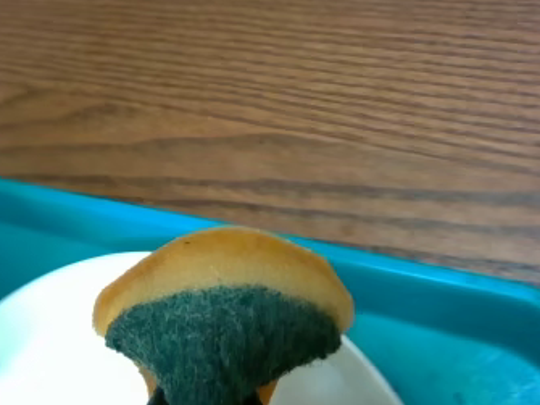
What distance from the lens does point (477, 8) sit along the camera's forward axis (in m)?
0.205

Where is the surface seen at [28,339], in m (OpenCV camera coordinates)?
(-0.088, 0.050, 0.179)

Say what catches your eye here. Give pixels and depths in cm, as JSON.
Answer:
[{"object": "sponge", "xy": [224, 323], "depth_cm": 7.9}]

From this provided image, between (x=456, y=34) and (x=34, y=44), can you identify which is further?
(x=34, y=44)

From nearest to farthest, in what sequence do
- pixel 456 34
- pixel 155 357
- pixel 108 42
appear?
1. pixel 155 357
2. pixel 456 34
3. pixel 108 42

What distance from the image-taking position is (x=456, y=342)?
0.525ft

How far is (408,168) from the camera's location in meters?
0.187

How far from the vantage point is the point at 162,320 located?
80 mm

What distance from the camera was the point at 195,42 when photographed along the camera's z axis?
0.232 meters

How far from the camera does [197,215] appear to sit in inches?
7.79

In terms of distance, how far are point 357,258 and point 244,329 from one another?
86 millimetres

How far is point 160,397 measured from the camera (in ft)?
0.260

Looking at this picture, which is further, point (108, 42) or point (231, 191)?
point (108, 42)

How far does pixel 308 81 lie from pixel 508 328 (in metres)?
0.113

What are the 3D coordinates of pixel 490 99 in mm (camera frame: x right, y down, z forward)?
(74, -35, 190)

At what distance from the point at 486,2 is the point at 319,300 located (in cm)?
16.5

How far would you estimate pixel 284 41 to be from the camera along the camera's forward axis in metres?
0.221
